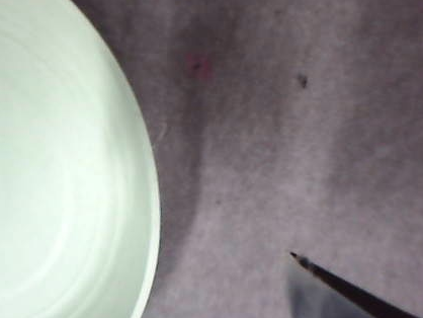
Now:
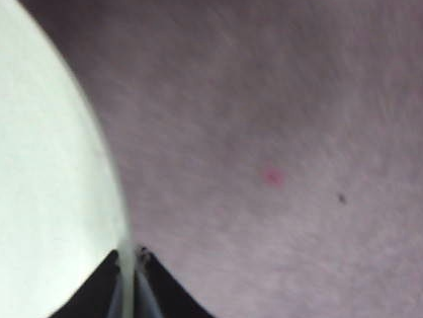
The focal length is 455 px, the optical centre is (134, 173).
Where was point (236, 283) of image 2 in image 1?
[172, 231]
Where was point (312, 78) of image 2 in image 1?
out of view
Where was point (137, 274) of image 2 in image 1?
on the gripper
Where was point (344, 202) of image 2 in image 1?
[311, 89]
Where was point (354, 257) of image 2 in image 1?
[334, 171]
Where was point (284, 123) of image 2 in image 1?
out of view
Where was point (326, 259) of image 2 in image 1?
[293, 180]
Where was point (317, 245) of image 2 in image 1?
[278, 161]
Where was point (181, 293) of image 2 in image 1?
on the gripper
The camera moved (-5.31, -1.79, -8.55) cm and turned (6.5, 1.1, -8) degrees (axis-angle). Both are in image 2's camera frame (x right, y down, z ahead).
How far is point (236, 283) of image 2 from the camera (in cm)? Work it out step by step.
In image 1: (172, 231)
Lens distortion: small
Without the rotation = (172, 231) rotated by (-6.5, -1.1, 8) degrees = (152, 288)
Shift in x = 152 - 236 = -84 px
Pixels from centre = 152 - 134 = 18 px
Depth = (focal length * move right - pixels from centre * move ahead) / shift = (455 * (-5.31) - 18 * (-8.55)) / (-84) = (-2416.05 - (-153.9)) / (-84) = -2262.15 / (-84) = 26.9 cm
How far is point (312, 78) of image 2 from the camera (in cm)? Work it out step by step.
In image 1: out of view, so can't triangulate
Estimated depth ≈ 25.3 cm
